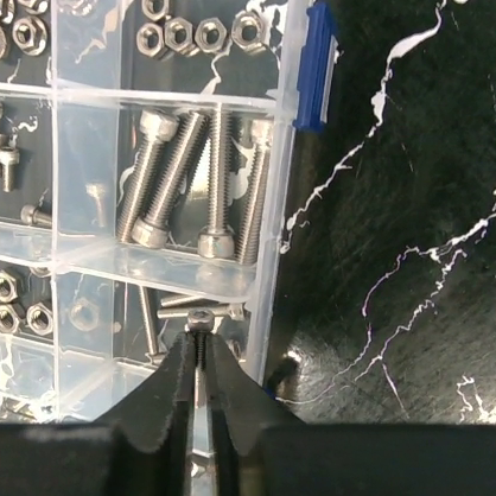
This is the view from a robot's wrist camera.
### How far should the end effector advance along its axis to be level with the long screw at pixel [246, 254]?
0.028 metres.

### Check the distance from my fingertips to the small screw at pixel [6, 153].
0.107 metres.

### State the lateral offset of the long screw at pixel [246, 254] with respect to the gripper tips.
Right 0.016 metres.

